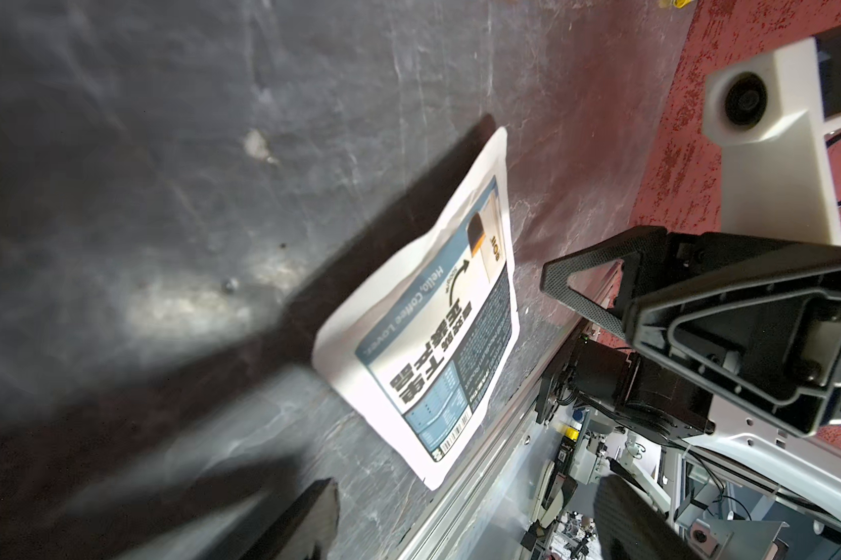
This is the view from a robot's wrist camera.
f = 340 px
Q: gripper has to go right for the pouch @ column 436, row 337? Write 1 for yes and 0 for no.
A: 0
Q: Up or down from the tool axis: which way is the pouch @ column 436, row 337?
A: up
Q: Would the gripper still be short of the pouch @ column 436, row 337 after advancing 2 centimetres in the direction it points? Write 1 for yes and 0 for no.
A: 1
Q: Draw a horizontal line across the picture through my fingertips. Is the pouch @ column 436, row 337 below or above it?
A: above
